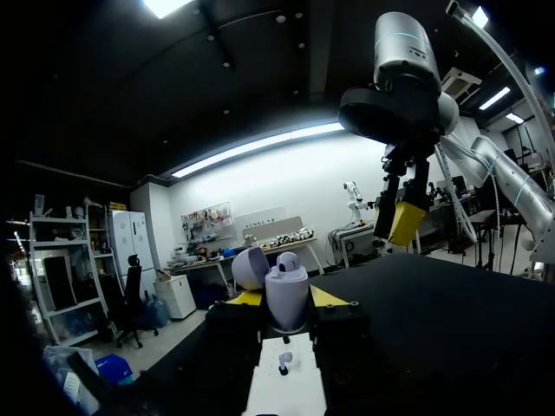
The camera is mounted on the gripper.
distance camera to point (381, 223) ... 0.20 m
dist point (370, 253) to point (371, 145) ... 2.05 m
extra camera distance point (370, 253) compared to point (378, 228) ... 2.65 m
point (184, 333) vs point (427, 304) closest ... point (427, 304)
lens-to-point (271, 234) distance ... 3.14 m
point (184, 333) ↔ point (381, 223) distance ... 2.47 m
